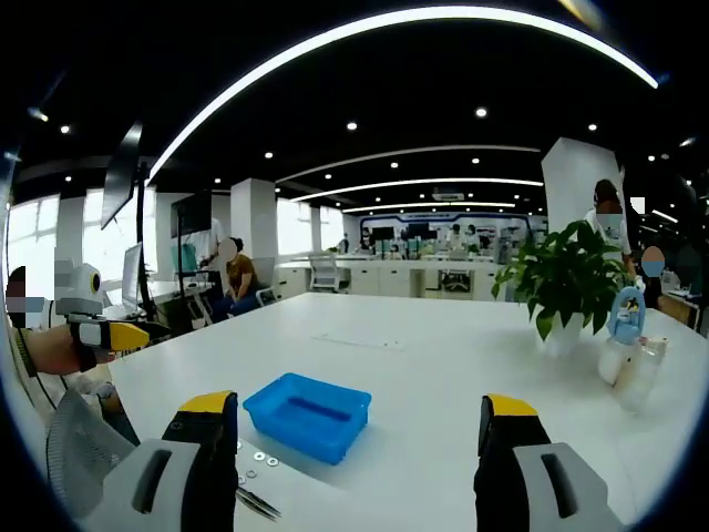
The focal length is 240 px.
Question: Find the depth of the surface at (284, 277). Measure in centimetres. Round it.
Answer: 349

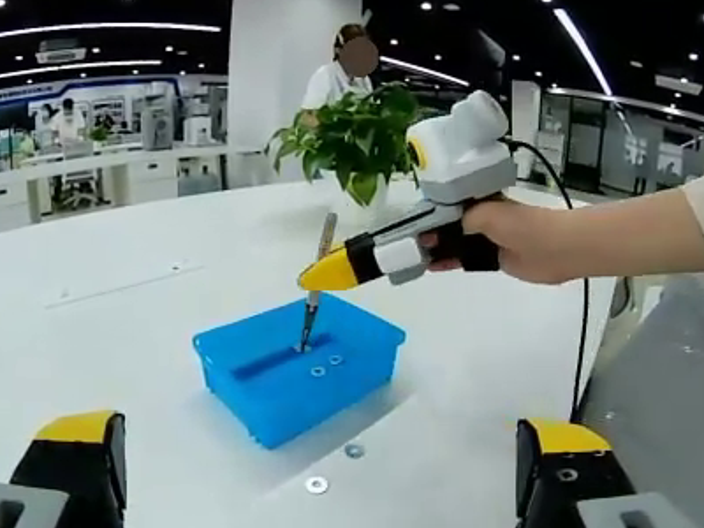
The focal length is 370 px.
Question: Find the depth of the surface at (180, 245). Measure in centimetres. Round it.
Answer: 68

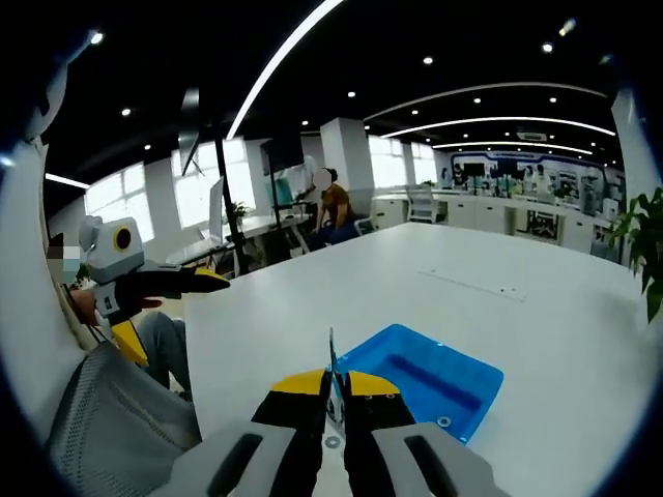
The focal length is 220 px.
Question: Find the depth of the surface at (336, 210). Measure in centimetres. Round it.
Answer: 221

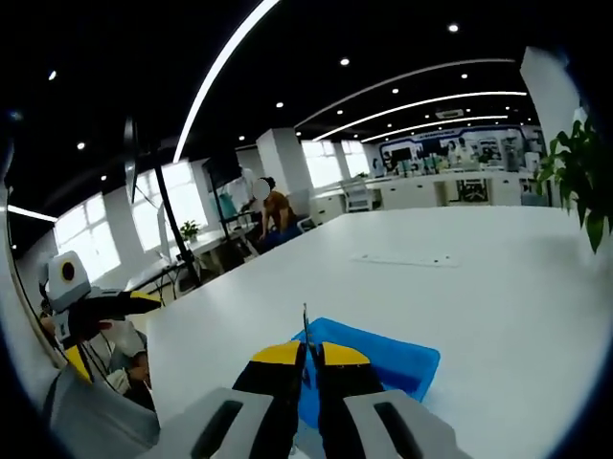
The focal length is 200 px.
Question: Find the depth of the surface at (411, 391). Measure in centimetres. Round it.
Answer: 15

